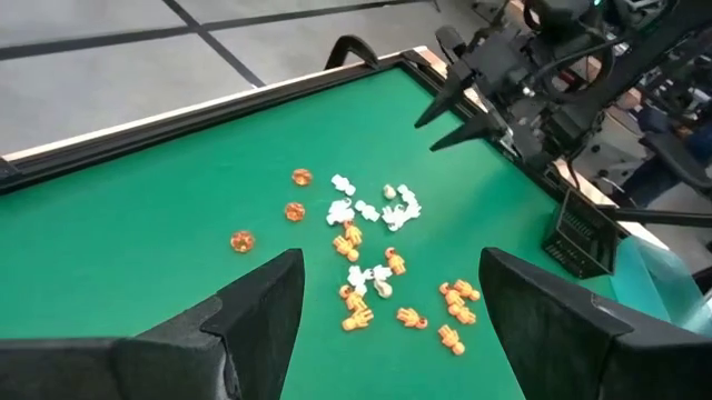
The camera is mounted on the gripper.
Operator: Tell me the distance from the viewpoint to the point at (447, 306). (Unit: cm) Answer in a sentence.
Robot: The distance between the camera and the point at (447, 306) comes out to 44.5 cm.
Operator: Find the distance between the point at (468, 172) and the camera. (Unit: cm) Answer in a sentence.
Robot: The point at (468, 172) has a depth from the camera of 64.7 cm.
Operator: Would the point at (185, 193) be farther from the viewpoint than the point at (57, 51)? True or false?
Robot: false
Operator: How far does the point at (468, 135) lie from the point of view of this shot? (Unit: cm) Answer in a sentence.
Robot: The image puts the point at (468, 135) at a depth of 43.5 cm.
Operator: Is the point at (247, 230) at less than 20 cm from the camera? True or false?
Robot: false
